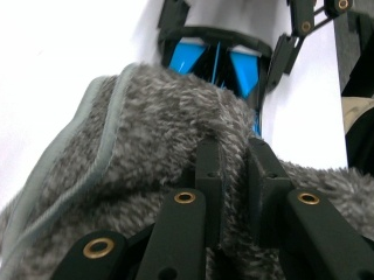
Question: Is the cloth at (153, 145) at a shallower depth than the spot at (188, 195)? Reply YES or NO.
Answer: NO.

Question: Is the spot at (289, 120) at a shallower depth than the spot at (128, 200)? Reply YES or NO.
Answer: NO.

Question: Is the spot at (45, 95) at a shallower depth than the spot at (358, 161)? Reply YES or NO.
Answer: YES.

Question: Is the spot at (138, 224) at a shallower depth than the spot at (3, 119)? Reply YES or NO.
Answer: YES.

Question: Please estimate how far the spot at (128, 200) lies from the cloth at (153, 145). Give it in cm. Roughly is fine.
Answer: Roughly 2 cm.

